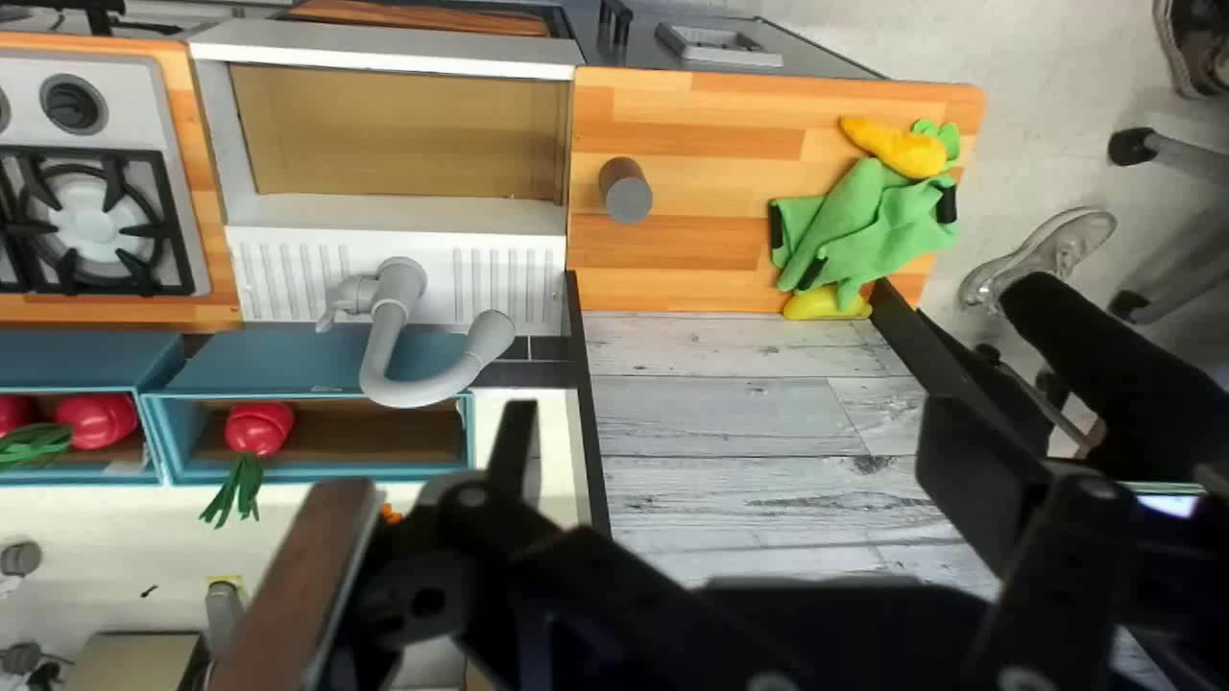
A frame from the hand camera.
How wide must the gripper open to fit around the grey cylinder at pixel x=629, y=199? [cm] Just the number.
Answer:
4.3
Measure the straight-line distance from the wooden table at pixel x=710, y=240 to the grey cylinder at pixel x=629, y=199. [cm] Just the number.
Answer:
13.2
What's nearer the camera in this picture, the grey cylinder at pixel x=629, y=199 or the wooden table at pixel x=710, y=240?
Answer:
grey cylinder
